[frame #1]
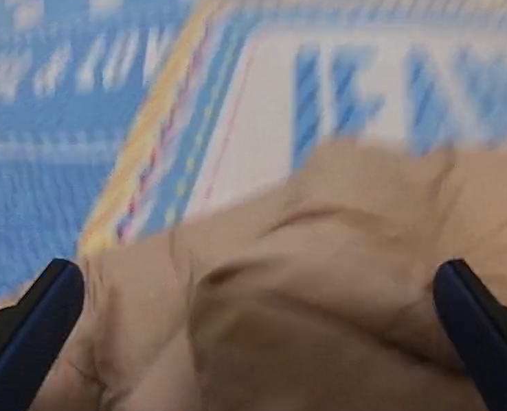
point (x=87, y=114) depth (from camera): 198mm.
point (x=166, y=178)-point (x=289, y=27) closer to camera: Point (x=166, y=178).
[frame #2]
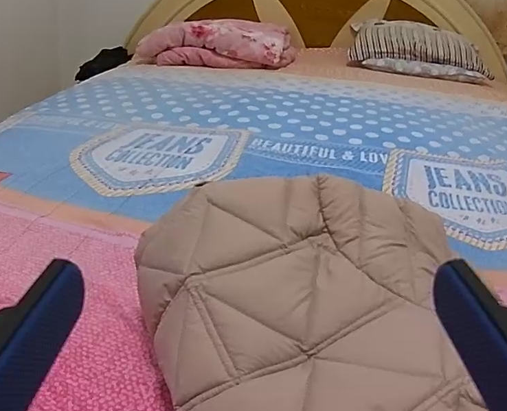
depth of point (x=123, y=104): 976mm.
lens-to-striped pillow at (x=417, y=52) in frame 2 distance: 1444mm.
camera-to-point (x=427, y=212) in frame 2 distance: 370mm.
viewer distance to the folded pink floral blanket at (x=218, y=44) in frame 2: 1341mm.
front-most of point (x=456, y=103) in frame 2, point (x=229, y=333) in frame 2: Point (x=229, y=333) in frame 2.
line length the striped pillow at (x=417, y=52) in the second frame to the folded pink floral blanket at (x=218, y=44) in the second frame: 753mm.
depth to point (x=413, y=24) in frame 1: 216mm.
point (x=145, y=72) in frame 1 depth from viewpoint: 211mm.
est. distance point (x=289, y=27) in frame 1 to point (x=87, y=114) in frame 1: 120mm.
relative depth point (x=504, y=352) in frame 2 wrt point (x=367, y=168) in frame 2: -643mm.
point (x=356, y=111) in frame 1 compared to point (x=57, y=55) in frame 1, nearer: Point (x=356, y=111) in frame 1.
